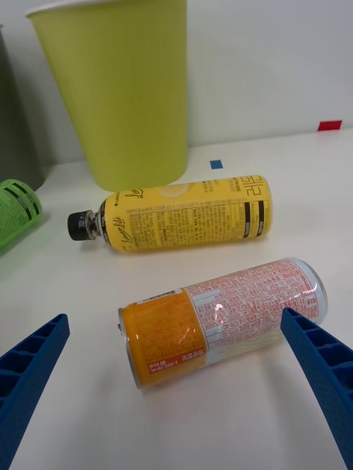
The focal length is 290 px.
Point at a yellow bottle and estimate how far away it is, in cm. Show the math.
Position in the image: (176, 215)
Opposite edges: (68, 230), (271, 205)
Size in the image = √((271 − 68)² + (230 − 205)²) = 205 px
Real size ≈ 20.5 cm
Depth = focal length × real size ÷ size in the image = 290 × 20.5 ÷ 205 = 29.0 cm
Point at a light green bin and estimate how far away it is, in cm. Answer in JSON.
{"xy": [122, 87], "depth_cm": 34.5}
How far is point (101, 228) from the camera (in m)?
0.288
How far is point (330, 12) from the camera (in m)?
0.456
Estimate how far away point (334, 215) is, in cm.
33.1
